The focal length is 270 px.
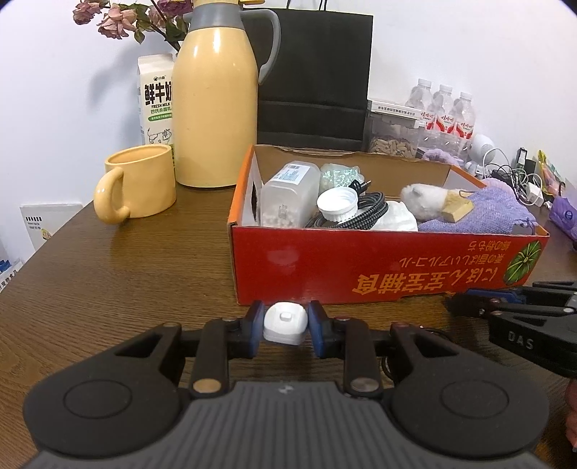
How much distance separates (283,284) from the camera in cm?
18.9

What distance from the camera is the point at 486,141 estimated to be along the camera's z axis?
0.519 meters

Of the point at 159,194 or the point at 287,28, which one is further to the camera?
the point at 287,28

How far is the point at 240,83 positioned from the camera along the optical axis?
335 mm

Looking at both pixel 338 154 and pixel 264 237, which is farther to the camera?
pixel 338 154

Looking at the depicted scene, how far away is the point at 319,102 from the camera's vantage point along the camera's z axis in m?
0.463

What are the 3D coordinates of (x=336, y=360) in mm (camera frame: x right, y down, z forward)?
(33, 79, 164)

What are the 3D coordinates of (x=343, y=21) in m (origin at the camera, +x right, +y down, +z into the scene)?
(0.105, -0.409, 0.369)

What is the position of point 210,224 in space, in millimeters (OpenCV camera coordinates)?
(-89, -19, 306)

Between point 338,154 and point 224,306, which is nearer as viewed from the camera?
point 224,306

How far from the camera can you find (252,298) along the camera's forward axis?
0.196m

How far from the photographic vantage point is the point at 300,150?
1.173ft

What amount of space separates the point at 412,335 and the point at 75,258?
0.319 metres

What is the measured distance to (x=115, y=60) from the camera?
18.71 inches

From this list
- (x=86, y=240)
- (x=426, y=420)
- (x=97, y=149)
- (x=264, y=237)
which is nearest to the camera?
(x=426, y=420)

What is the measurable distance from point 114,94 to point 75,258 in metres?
0.546

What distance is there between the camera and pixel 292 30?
0.395 meters

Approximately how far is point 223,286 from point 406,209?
19.2 centimetres

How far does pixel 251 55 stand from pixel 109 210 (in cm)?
29.6

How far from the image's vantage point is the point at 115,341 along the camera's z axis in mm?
159

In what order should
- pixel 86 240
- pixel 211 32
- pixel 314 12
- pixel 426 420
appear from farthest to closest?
1. pixel 314 12
2. pixel 211 32
3. pixel 86 240
4. pixel 426 420

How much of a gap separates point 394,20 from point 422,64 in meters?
0.128

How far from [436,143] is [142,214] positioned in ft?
2.058
